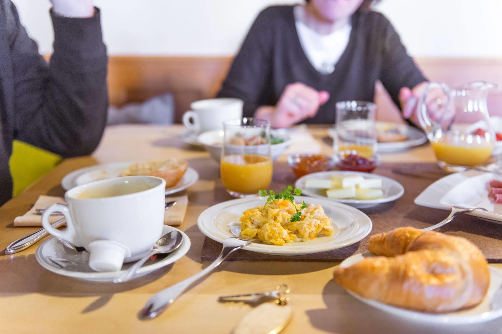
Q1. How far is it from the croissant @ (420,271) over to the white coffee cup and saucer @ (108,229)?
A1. Approximately 30.5 centimetres.

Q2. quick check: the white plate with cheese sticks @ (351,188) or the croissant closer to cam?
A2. The croissant.

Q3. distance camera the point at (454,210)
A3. Approximately 79.1 centimetres.

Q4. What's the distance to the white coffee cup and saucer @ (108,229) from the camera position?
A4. Approximately 63.9 centimetres.

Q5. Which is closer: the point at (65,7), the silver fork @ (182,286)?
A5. The silver fork @ (182,286).

